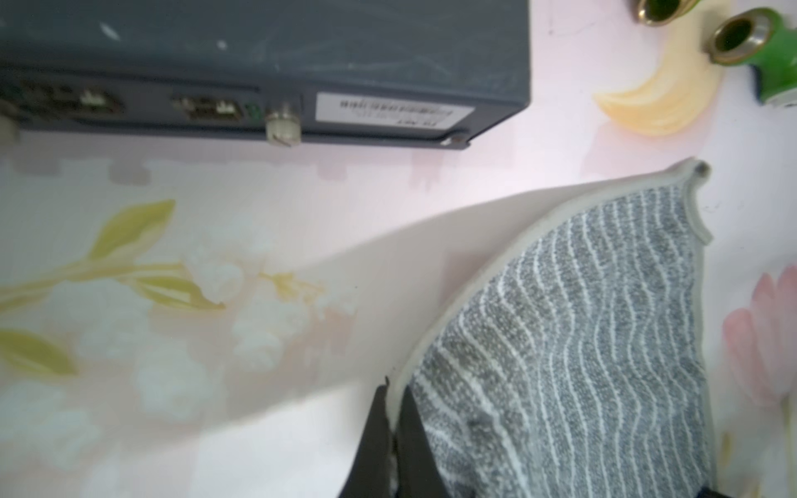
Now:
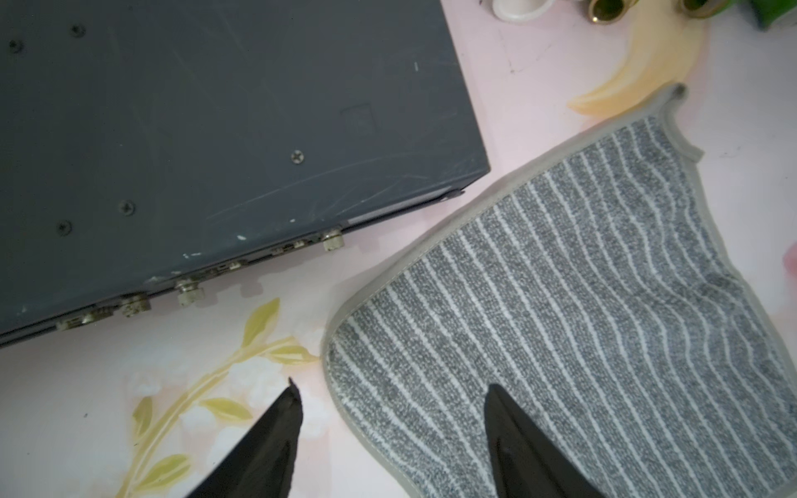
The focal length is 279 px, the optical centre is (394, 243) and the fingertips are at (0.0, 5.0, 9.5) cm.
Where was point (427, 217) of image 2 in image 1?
[416, 162]
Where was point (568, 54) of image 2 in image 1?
[608, 40]
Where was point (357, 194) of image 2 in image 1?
[345, 51]
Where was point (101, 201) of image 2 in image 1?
out of view
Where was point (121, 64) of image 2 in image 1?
out of view
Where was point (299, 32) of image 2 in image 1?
out of view
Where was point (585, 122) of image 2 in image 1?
[604, 125]
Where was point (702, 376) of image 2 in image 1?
[653, 461]
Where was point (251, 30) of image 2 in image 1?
out of view
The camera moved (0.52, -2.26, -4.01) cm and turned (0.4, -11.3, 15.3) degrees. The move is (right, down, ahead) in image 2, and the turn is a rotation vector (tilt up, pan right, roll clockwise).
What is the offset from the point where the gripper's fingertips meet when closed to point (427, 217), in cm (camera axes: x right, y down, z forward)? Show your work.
Match in image 1: (416, 162)
Lens distortion: small
Corrected for the turn = (416, 162) rotated by (-0.4, 11.3, -15.3) degrees = (449, 151)
Parallax in y = 151 - 217 = -66 px
Pixels from centre = 151 - 243 = -92 px
Depth = (focal length * move down - pixels from centre * move ahead) / parallax = (279 * (-2.26) - (-92) * (-4.01)) / (-66) = (-630.54 - 368.92) / (-66) = -999.46 / (-66) = 15.1 cm
Right of the camera = (x - centre x) * depth / focal length = (427 - 394) * 15.1 / 279 = 1.8 cm
Down from the camera = (y - centre y) * depth / focal length = (217 - 243) * 15.1 / 279 = -1.4 cm
Offset = (right, down, depth) - fingertips = (1.8, -1.4, 15.1) - (0.0, 5.0, 9.5) = (1.8, -6.4, 5.6) cm
Would the fingertips close on that exact spot? no
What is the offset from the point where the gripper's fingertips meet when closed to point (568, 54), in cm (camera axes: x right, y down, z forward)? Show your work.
Match in image 1: (608, 40)
Lens distortion: small
Corrected for the turn = (608, 40) rotated by (-0.4, 11.3, -15.3) degrees = (632, -57)
Parallax in y = -57 - 54 = -111 px
Pixels from centre = -57 - 243 = -300 px
Depth = (focal length * move down - pixels from centre * move ahead) / parallax = (279 * (-2.26) - (-300) * (-4.01)) / (-111) = (-630.54 - 1203) / (-111) = -1833.54 / (-111) = 16.5 cm
Right of the camera: about 10.3 cm
Down from the camera: about -10.5 cm
Offset = (right, down, depth) - fingertips = (10.3, -10.5, 16.5) - (0.0, 5.0, 9.5) = (10.3, -15.5, 7.0) cm
Would the fingertips close on that exact spot? no
